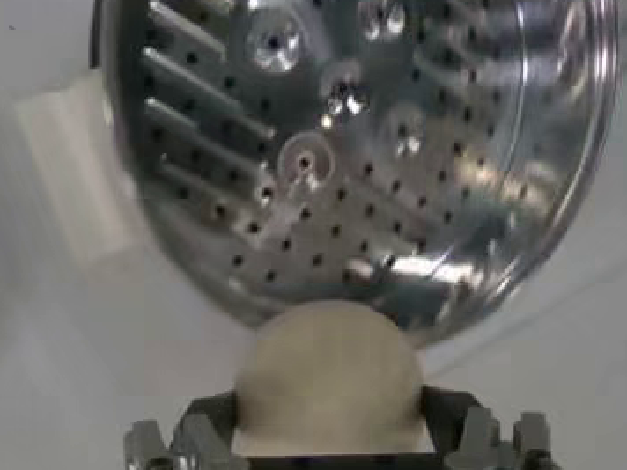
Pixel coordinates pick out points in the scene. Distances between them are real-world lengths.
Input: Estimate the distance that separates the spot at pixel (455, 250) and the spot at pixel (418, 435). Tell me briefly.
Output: About 0.195 m.
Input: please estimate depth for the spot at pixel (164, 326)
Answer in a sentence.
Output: I'd say 0.507 m.
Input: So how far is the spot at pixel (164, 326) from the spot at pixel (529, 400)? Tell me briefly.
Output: Somewhere around 0.449 m.
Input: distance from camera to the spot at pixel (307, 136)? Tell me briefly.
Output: Roughly 0.369 m from the viewpoint.
